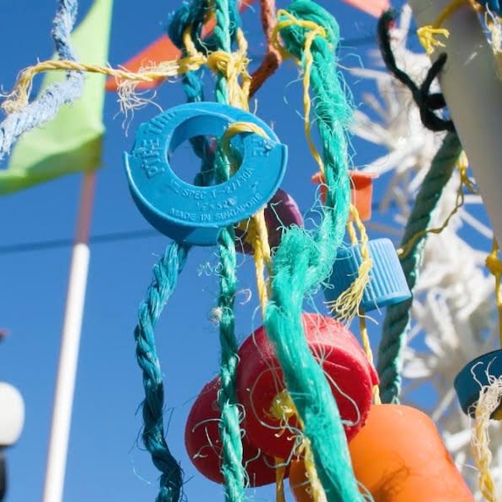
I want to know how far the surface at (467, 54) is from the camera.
27.3 inches
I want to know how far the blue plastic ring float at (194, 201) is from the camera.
21.3 inches
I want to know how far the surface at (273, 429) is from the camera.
21.0 inches
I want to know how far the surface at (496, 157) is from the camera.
26.2 inches
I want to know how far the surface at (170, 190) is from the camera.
21.4 inches
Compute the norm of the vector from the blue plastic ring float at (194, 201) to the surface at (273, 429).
3.4 inches
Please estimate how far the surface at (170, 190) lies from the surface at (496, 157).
7.3 inches
